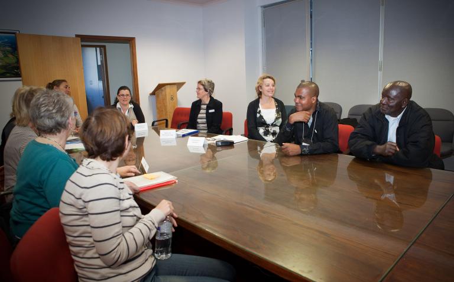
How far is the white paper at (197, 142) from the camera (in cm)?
317.6
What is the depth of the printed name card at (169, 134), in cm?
364.1
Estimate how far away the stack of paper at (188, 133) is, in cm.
386.9
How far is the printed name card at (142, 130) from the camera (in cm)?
412.9
